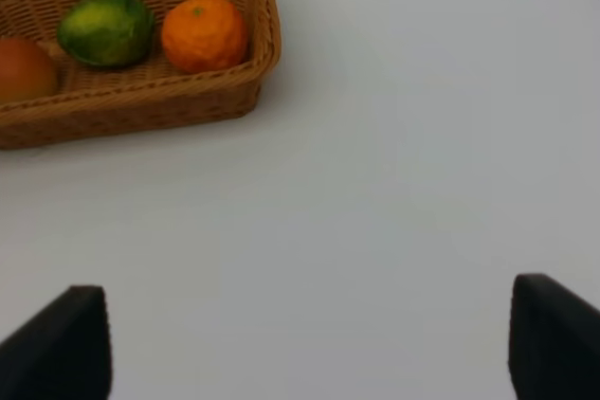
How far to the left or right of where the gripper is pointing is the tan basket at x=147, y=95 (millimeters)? From here, 110 mm left.
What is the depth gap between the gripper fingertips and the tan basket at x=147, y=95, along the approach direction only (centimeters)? Looks like 37 cm.
